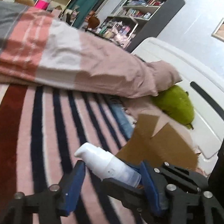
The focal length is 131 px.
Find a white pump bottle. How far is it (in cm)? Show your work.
Position in the image: (108, 167)
Edge pixels: (99, 178), (115, 156)
Size in pixels = sqrt((115 - 99)^2 + (178 - 156)^2) = 27 px
Actual size: about 2.7 cm
Depth = focal length * actual size / size in pixels = 131 * 2.7 / 27 = 13.1 cm
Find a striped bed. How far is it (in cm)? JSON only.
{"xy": [7, 133], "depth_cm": 22.7}
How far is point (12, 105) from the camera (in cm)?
29.0
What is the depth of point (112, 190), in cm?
10.2
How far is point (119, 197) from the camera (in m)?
0.099
